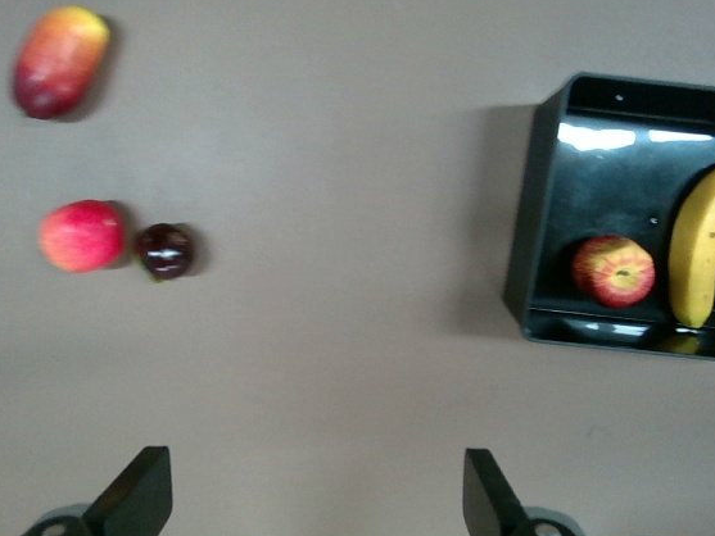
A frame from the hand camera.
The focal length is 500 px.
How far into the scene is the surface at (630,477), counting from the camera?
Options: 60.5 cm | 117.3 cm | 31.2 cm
60.5 cm
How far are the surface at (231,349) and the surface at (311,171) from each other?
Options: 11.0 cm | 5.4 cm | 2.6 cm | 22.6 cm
22.6 cm
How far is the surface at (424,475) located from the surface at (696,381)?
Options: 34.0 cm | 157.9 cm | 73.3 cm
34.0 cm
